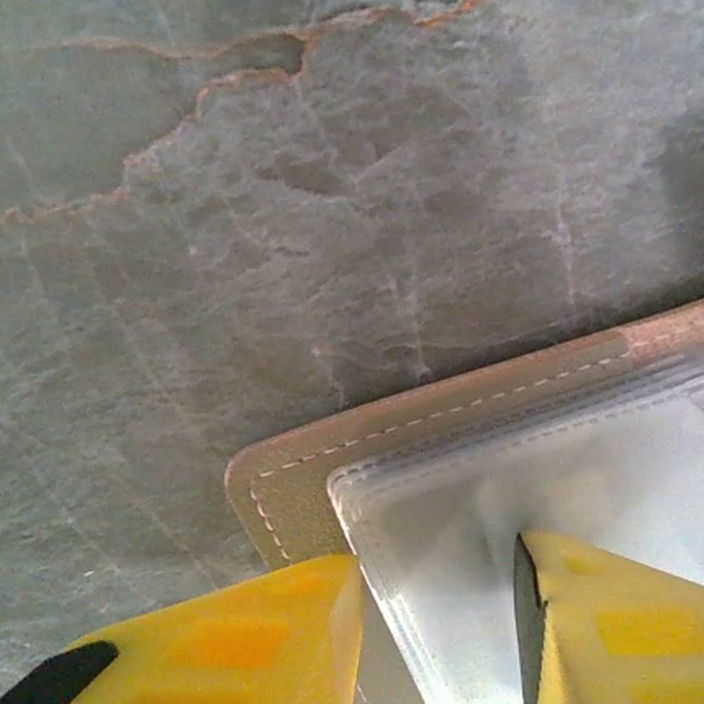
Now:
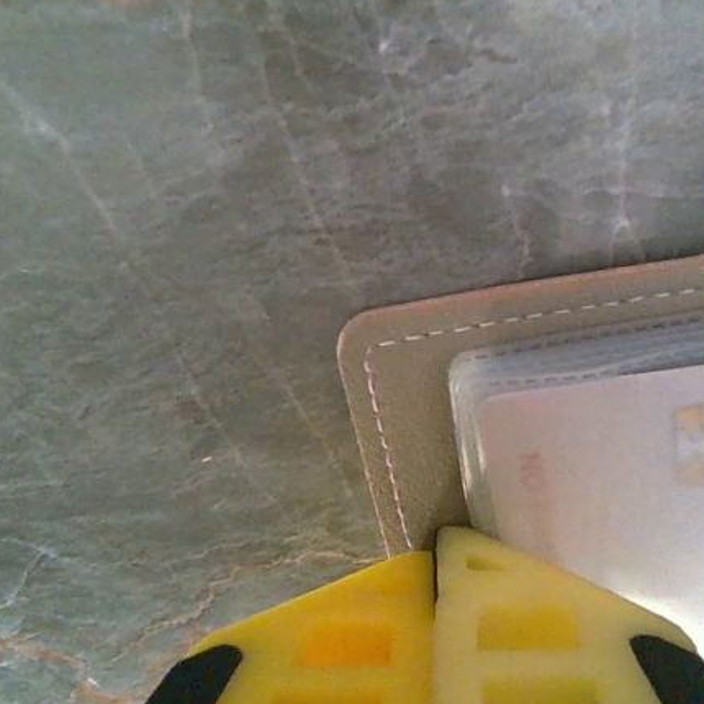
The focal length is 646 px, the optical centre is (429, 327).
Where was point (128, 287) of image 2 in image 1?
[2, 444]
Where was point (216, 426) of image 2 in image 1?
[94, 547]
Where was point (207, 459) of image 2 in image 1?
[89, 573]
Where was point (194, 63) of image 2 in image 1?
[34, 273]
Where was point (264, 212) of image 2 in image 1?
[110, 380]
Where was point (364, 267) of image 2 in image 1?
[203, 417]
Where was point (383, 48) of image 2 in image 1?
[193, 252]
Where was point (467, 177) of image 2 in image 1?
[280, 344]
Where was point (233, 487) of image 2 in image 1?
[115, 593]
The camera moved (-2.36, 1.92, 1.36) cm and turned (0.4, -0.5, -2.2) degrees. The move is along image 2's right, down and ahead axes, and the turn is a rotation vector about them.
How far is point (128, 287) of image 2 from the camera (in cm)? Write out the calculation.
Match in image 1: (2, 444)
Lens distortion: small
With the camera's turn undone = (2, 444) rotated by (-0.4, 0.5, 2.2) degrees = (5, 432)
Disparity in y = 432 - 287 = 145 px
Pixels from centre = 432 - 327 = 105 px
Depth = (focal length * move down - pixels from centre * move ahead) / disparity = (646 * 1.92 - 105 * 1.36) / 145 = (1240.32 - 142.8) / 145 = 1097.52 / 145 = 7.6 cm
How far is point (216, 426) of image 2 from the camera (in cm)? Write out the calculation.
Match in image 1: (94, 547)
Lens distortion: small
With the camera's turn undone = (94, 547) rotated by (-0.4, 0.5, 2.2) degrees = (92, 538)
Disparity in x = 92 - 216 = -124 px
Pixels from centre = 92 - 429 = -337 px
Depth = (focal length * move right - pixels from centre * move ahead) / disparity = (646 * (-2.36) - (-337) * 1.36) / (-124) = (-1524.56 - (-458.32)) / (-124) = -1066.24 / (-124) = 8.6 cm
